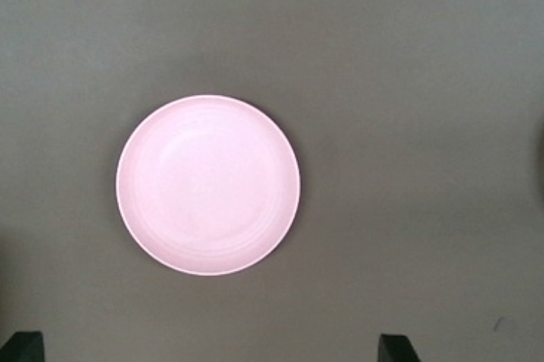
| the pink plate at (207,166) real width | 19.8 cm |
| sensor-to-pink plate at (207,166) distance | 63.6 cm |
